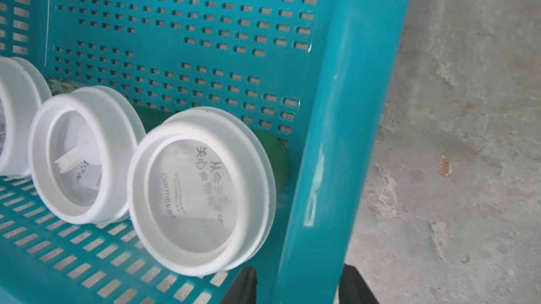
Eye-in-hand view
Relative move from jaws to the yogurt cup seen at x=202, y=185, in centimeters? Return JSON. Use signs: + is right and up and forward. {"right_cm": -4.9, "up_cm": 1.2, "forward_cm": 3.6}
How far apart are the fingertips and the teal basket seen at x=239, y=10, in centimeters? Return JSON. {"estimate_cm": 17.7}
